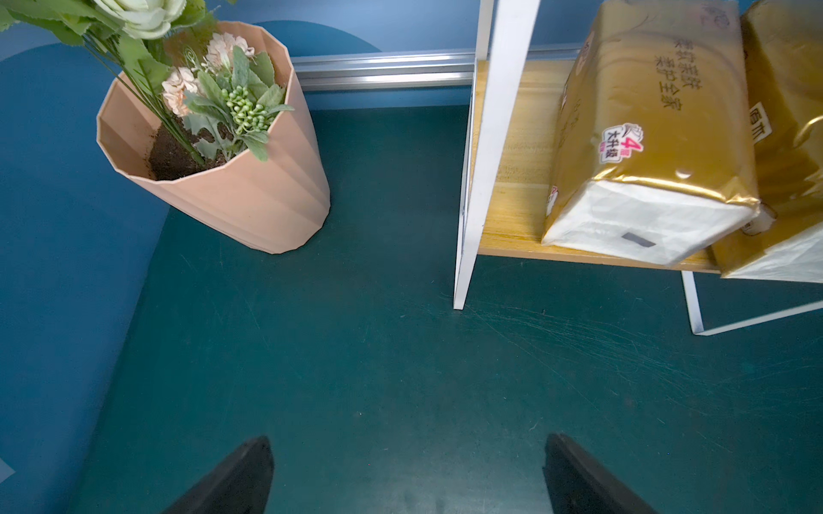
gripper translation to the peach flowerpot seen at [232, 191]: Left: 161 mm, up: 29 mm, forward: 203 mm.
